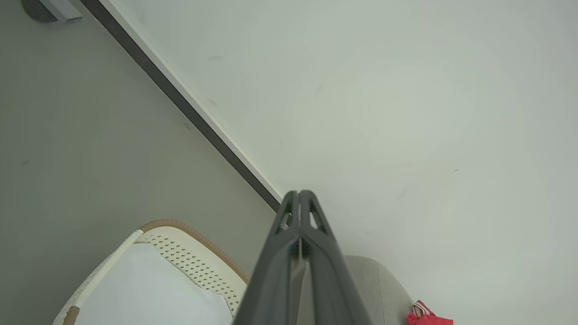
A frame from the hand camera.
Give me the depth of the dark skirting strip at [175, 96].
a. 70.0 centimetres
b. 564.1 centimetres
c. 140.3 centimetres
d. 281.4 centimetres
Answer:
a.
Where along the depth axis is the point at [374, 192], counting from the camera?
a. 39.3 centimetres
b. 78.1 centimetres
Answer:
b.
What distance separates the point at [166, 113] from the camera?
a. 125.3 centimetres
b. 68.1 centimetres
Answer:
b.
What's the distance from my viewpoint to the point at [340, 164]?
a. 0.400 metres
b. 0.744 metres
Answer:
b.
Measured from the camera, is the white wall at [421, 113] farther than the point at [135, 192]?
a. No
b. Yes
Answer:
b.
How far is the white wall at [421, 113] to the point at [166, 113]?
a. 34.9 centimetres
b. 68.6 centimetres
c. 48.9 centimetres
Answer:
b.
